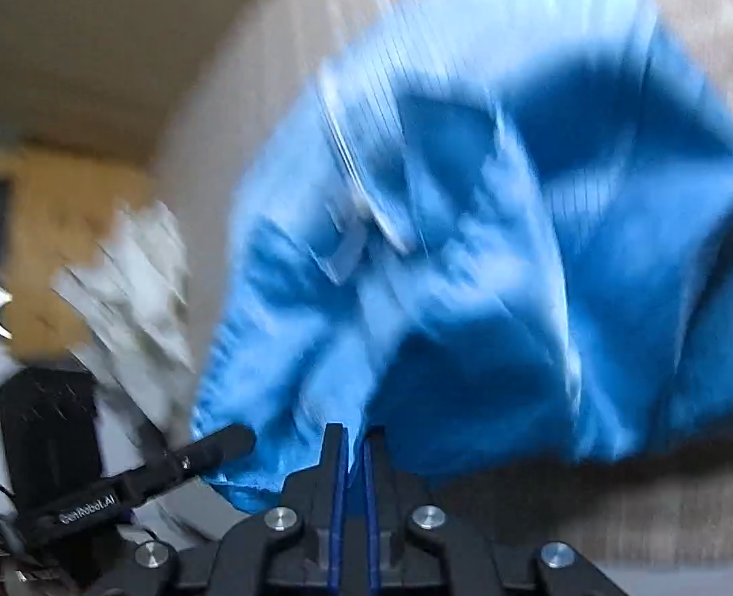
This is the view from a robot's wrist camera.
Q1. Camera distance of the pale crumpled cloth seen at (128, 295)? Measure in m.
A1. 0.466 m

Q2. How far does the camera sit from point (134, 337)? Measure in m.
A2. 0.472 m

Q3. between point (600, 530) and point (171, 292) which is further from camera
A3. point (171, 292)

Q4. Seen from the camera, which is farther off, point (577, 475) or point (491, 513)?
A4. point (491, 513)

